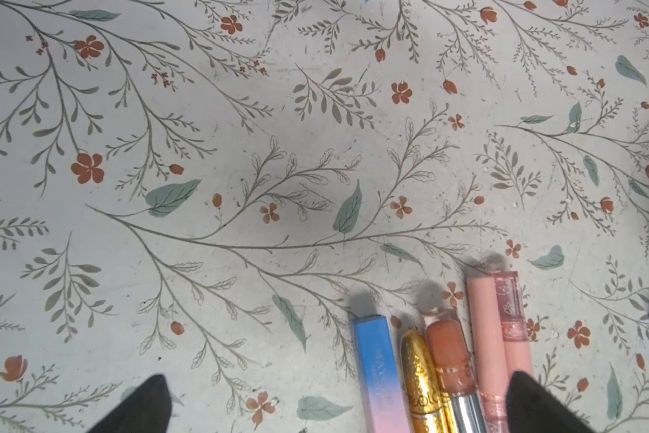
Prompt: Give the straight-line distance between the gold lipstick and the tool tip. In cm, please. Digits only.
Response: 12.1

